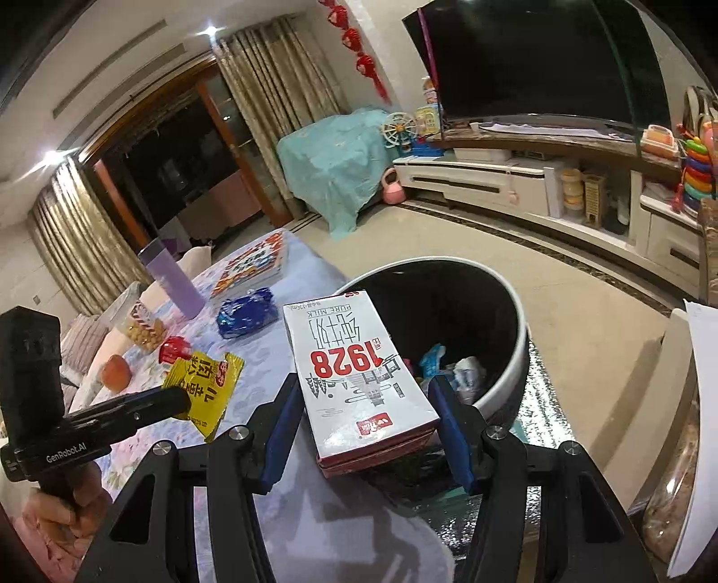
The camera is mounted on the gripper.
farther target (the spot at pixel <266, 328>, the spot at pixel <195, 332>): the spot at pixel <195, 332>
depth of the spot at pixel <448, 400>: 9.6 cm
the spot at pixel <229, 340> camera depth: 38.5 cm
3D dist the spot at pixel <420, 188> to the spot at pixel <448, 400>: 187.4 cm
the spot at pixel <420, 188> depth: 172.9 cm
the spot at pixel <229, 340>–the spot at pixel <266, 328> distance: 8.8 cm
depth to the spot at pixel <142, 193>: 250.6 cm
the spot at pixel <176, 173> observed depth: 264.1 cm
